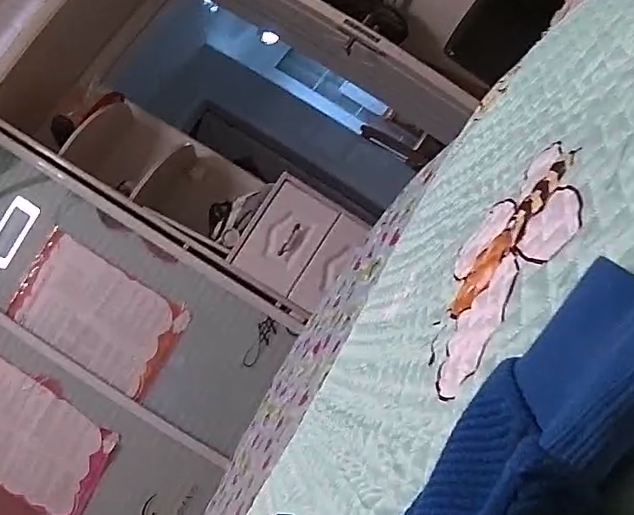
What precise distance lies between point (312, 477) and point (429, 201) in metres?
0.340

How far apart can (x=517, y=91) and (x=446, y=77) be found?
2153mm

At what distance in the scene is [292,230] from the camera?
7.701 ft

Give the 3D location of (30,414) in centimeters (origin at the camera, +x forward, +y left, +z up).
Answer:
(218.3, 106.9, -52.9)

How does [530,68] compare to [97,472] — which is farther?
[97,472]

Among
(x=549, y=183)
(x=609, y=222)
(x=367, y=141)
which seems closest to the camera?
(x=609, y=222)

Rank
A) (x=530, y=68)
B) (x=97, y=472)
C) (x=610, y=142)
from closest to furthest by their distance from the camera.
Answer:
(x=610, y=142), (x=530, y=68), (x=97, y=472)

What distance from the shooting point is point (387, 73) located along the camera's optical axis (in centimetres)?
262.3

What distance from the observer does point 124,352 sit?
227.0cm

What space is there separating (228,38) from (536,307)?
446.3 cm

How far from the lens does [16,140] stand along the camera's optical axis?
2358 millimetres

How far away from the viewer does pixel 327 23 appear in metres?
2.431

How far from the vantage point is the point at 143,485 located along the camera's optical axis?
2.181m

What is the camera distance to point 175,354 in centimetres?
228.7

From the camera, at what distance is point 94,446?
2188mm

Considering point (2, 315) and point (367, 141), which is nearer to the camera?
point (2, 315)

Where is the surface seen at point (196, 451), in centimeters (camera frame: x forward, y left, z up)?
(222.2, 44.3, -67.7)

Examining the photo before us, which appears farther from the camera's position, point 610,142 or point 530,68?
point 530,68

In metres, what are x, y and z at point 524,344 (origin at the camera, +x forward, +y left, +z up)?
(0.191, -0.063, -0.026)

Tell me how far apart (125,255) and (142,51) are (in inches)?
51.44

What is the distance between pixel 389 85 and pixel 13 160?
5.193 feet

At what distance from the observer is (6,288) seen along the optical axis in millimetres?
2267

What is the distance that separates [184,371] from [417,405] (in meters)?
2.106
